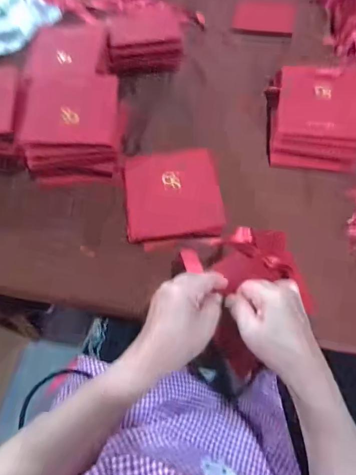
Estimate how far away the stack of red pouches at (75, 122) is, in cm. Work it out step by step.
Endpoints: (69, 76), (69, 180)
Real span: about 17.4 cm
Span in pixels = 180 - 76 = 104 px
Focal length: about 340 px
Distance from the camera = focal length * real span / span in pixels = 340 * 17.4 / 104 = 56.9 cm
